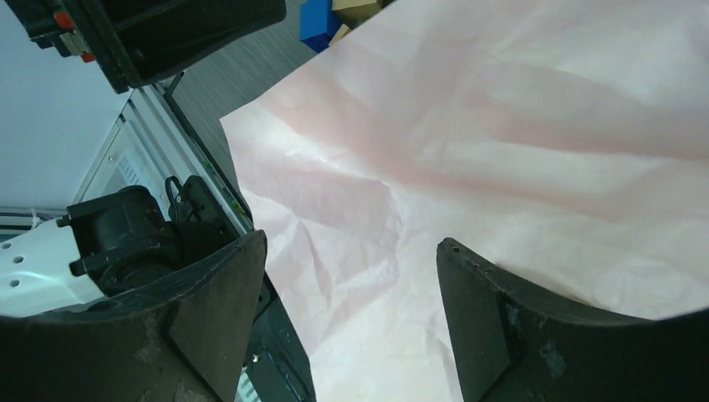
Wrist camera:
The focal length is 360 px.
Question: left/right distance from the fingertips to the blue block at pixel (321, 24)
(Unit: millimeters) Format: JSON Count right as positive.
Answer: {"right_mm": -31}

